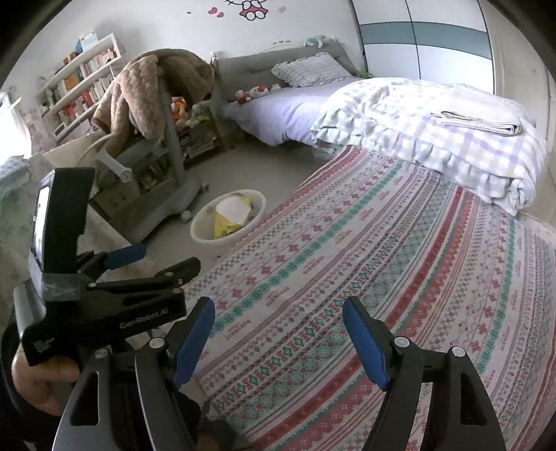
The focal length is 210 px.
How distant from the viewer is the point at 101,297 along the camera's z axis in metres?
0.091

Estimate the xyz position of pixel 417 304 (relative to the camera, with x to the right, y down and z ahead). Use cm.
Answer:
(17.5, 7.8, 22.1)

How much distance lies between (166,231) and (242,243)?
85.1 centimetres

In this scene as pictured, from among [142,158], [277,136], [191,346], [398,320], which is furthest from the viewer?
[277,136]

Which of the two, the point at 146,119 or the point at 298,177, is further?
the point at 298,177

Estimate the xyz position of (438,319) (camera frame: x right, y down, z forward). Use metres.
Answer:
(0.197, 0.095, 0.199)

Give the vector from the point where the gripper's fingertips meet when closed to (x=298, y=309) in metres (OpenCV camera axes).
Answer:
(0.023, 0.048, 0.133)

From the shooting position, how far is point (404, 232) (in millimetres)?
304

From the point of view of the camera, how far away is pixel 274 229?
1.232ft

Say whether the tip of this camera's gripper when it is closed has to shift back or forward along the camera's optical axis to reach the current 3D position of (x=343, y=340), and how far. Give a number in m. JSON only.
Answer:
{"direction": "forward", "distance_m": 0.091}

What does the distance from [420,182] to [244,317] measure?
433mm

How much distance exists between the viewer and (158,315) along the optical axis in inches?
4.32

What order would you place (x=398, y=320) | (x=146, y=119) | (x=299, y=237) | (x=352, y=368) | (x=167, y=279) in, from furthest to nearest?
1. (x=146, y=119)
2. (x=299, y=237)
3. (x=398, y=320)
4. (x=352, y=368)
5. (x=167, y=279)

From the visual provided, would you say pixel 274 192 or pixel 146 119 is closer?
pixel 146 119

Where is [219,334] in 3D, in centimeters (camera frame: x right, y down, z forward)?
(-8.0, 12.2, 25.8)

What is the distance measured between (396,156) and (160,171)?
1.723 meters

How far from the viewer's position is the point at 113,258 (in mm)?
169

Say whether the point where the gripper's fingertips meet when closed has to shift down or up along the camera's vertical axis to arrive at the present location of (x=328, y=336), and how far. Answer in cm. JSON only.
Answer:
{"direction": "down", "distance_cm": 7.3}

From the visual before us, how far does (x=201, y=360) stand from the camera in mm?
233

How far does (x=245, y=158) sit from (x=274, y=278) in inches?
53.15

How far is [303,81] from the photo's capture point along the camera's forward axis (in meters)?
1.340

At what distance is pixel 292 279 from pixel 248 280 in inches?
2.51

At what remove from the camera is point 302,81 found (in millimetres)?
1342

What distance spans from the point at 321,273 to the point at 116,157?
3.236ft

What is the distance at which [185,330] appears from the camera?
0.262 ft

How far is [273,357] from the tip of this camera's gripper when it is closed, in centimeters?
13.6

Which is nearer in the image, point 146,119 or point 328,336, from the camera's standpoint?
point 328,336
